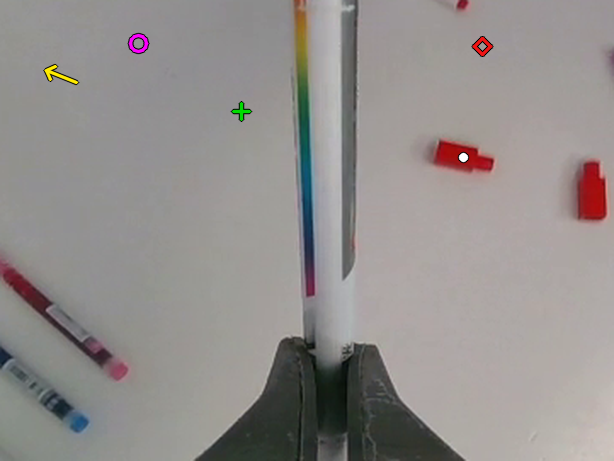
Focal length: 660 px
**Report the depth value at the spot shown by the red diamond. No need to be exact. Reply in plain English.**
That's 41 centimetres.

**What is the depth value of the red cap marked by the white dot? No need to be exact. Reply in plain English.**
The camera is 38 centimetres from the red cap marked by the white dot.

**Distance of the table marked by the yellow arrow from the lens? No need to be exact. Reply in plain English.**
Somewhere near 43 centimetres.

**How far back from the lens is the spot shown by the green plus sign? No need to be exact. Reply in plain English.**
Maybe 41 centimetres.

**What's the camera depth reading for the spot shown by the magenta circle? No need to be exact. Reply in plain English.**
I'd say 43 centimetres.

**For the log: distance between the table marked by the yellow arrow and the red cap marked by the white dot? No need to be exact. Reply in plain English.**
Roughly 27 centimetres.

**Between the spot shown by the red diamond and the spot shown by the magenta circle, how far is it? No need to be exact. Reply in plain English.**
That's roughly 22 centimetres.

